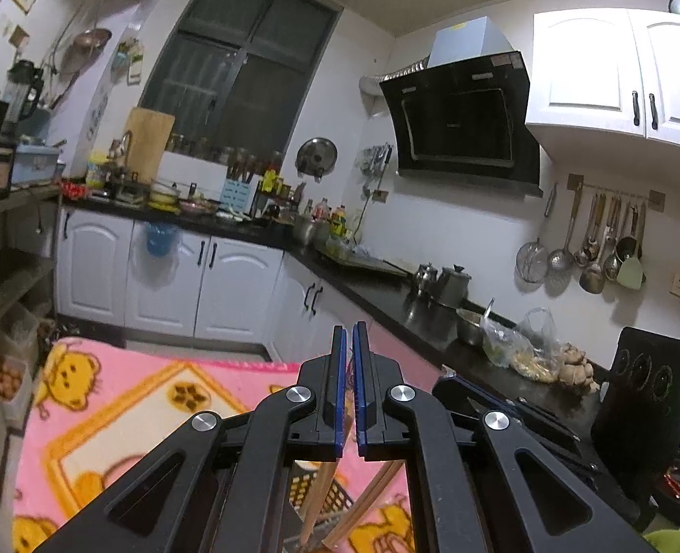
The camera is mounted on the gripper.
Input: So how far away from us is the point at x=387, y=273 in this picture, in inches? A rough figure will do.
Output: 55 inches
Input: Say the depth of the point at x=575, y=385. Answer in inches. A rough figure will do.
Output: 21 inches
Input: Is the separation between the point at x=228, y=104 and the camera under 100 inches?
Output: Yes
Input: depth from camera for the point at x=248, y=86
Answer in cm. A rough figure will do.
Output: 178 centimetres
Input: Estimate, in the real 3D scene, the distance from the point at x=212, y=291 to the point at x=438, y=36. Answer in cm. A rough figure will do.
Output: 183 centimetres
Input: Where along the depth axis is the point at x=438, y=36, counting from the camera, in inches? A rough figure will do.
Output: 45 inches
